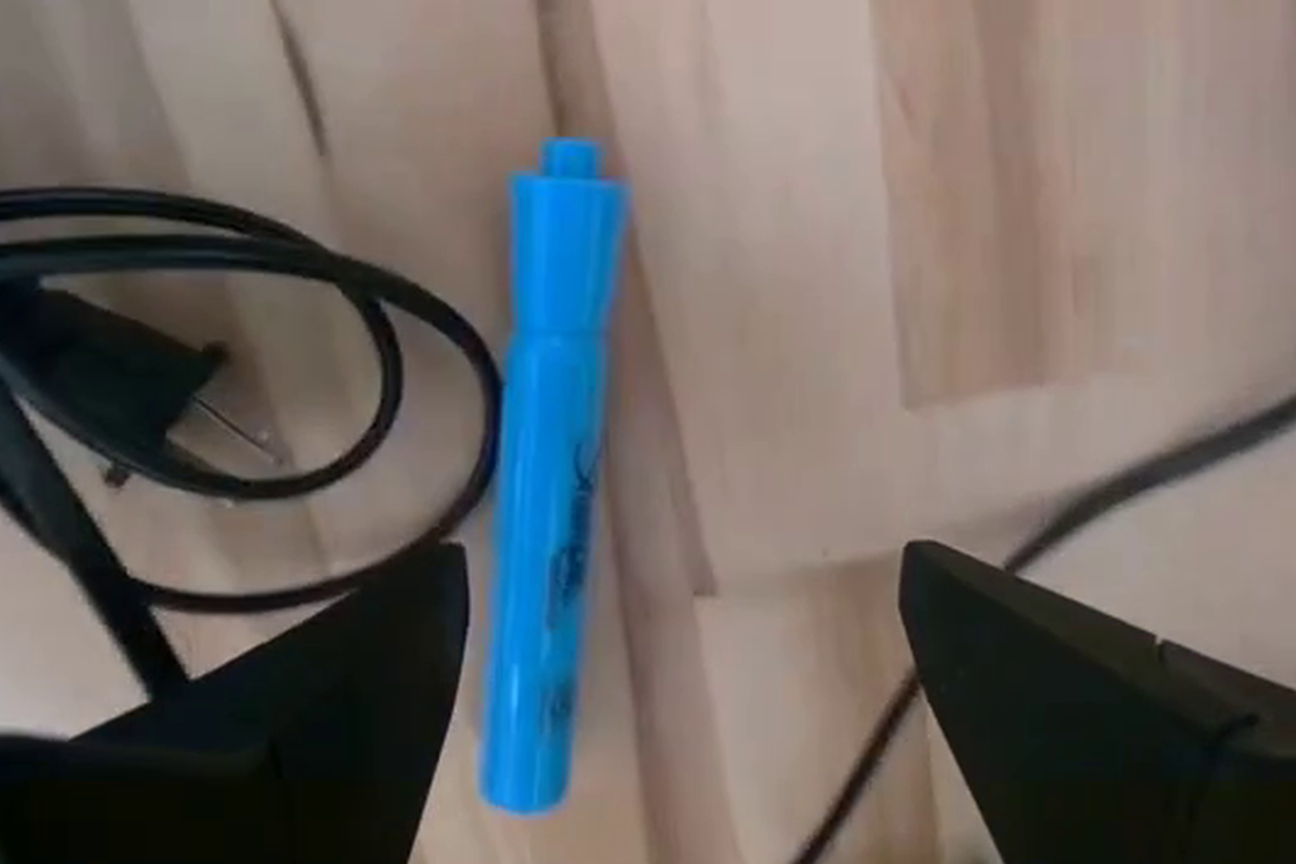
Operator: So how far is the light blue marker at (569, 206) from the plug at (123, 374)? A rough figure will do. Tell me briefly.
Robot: 0.07 m or so.
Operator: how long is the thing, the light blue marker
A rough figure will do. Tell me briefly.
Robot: close to 0.12 m
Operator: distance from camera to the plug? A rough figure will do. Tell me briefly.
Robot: About 0.12 m.
